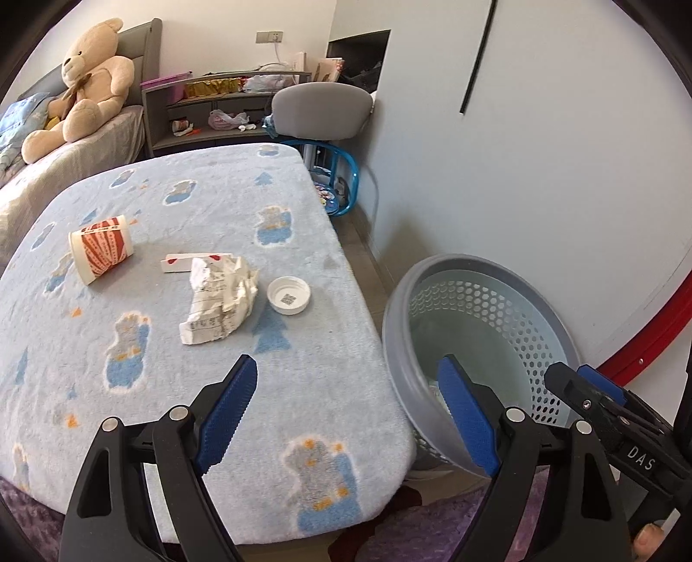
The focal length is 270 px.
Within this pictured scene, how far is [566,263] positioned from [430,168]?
42.0cm

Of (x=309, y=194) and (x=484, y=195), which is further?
(x=484, y=195)

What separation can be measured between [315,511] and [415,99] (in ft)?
2.795

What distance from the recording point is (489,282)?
32.8cm

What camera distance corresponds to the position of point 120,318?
7.80 inches

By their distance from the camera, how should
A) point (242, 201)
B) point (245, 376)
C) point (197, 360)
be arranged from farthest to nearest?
point (242, 201) > point (197, 360) > point (245, 376)

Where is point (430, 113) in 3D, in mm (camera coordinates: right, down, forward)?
(212, -468, 544)

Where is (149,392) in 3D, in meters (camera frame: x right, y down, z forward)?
(-0.164, 0.080, 0.164)

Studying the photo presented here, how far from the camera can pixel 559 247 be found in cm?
31.4

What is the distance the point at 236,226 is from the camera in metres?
0.316

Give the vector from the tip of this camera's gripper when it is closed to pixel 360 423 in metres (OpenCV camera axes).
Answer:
(0.010, 0.063, 0.056)

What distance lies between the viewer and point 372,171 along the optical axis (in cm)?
91.0

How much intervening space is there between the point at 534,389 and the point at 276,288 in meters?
0.359

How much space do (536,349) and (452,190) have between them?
395 mm

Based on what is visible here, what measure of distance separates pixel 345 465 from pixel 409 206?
0.699 metres

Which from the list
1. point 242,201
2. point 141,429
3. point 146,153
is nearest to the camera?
point 141,429

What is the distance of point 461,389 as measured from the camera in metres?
0.090

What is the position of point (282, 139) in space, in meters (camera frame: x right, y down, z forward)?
(-0.290, -0.695, 1.020)

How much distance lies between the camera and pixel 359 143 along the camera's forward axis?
976 millimetres

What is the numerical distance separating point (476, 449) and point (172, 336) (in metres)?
0.241

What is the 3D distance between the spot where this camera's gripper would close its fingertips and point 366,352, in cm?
10.2

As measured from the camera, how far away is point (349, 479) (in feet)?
0.511

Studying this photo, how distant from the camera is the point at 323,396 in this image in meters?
0.197

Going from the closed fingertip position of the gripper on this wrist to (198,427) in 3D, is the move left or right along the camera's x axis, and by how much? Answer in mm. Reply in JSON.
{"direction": "left", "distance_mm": 46}

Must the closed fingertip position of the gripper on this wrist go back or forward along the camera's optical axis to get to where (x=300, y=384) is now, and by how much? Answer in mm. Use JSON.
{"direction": "forward", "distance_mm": 70}

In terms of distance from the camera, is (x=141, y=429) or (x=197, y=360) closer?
(x=141, y=429)

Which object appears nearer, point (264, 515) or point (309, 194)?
point (264, 515)
